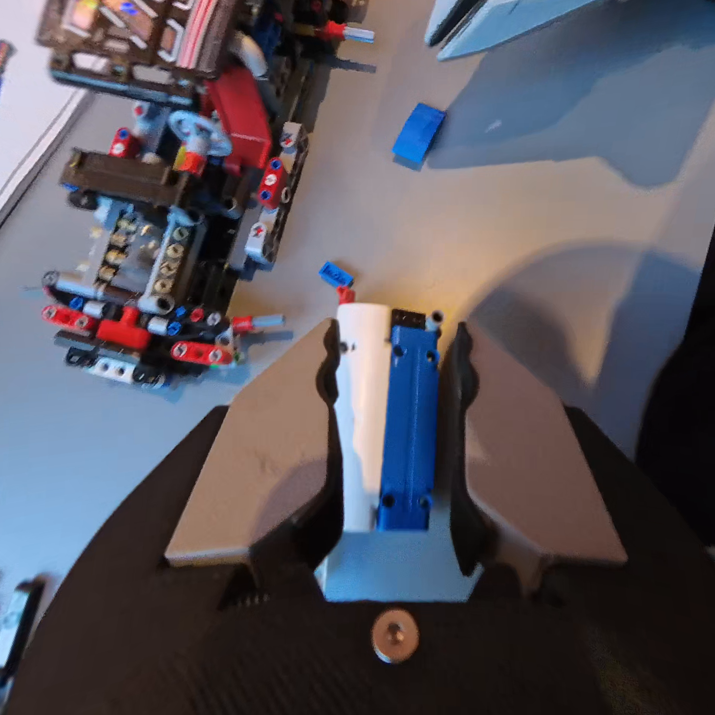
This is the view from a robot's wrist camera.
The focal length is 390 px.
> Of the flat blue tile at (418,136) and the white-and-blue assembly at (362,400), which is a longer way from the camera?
the flat blue tile
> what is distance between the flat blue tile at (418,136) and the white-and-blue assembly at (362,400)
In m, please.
0.137 meters
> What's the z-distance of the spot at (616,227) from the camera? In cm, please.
18.2 centimeters
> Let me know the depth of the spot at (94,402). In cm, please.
21.3 centimeters
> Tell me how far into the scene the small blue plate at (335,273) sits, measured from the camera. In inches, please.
7.8 inches
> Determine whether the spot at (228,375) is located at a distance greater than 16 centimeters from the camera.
yes
